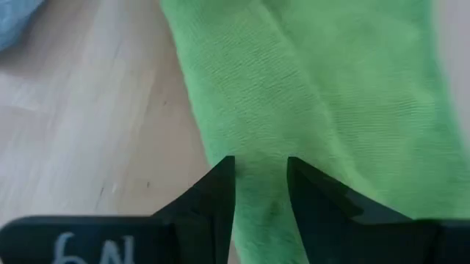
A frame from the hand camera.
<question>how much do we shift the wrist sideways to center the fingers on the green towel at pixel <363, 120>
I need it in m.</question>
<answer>0.059m right, more or less.</answer>
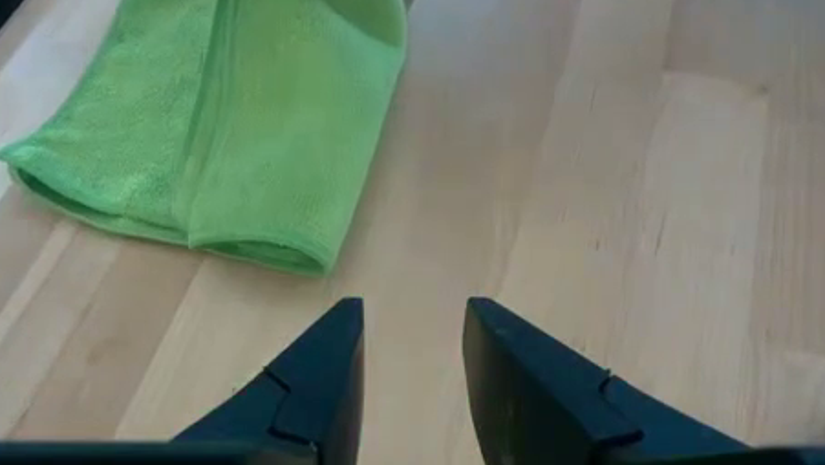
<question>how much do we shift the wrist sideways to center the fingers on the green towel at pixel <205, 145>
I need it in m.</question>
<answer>0.089m left, more or less.</answer>
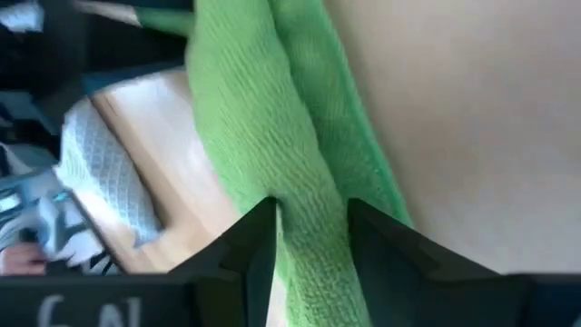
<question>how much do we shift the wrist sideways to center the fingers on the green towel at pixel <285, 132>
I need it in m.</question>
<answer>0.012m left, more or less.</answer>
